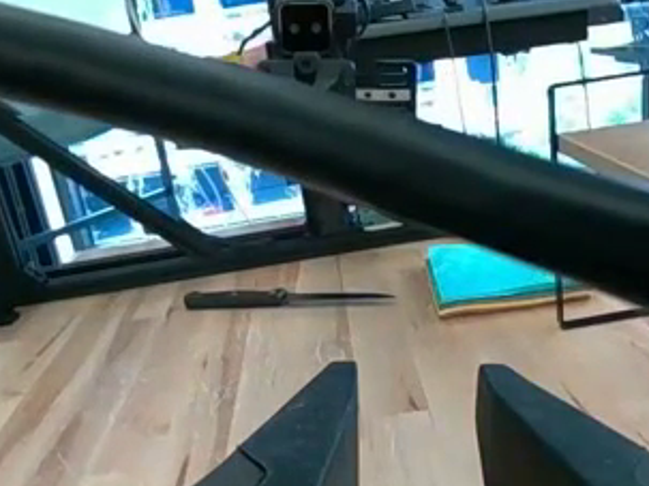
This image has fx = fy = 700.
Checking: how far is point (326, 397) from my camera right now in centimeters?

9.0 cm

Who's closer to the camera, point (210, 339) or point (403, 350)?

point (403, 350)

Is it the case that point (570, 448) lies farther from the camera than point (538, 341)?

nope

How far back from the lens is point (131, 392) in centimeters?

52.9 cm

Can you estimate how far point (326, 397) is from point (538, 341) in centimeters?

44.0 cm

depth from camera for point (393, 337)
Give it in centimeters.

54.5 cm

